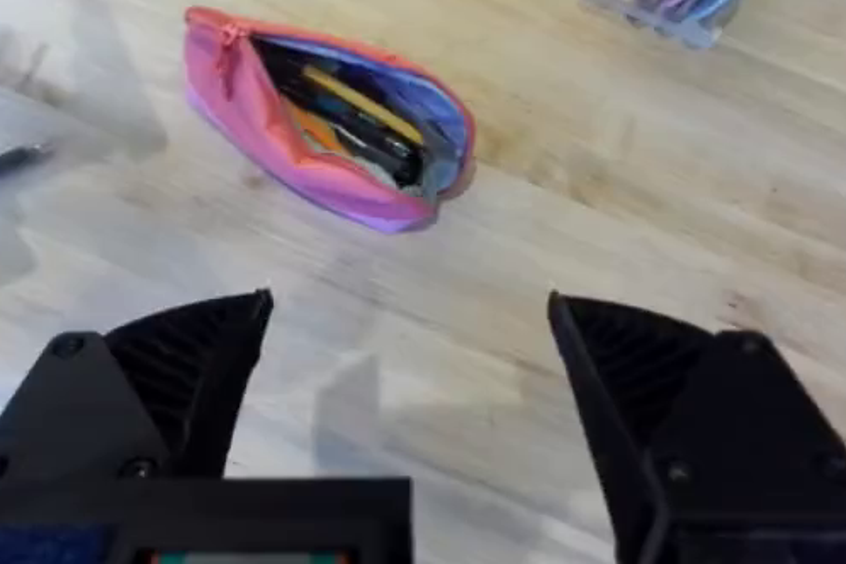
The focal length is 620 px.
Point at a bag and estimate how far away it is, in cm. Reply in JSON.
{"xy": [333, 111], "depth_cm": 46.0}
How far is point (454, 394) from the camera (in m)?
0.448
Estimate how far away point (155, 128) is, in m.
0.483
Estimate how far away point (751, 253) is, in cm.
48.4
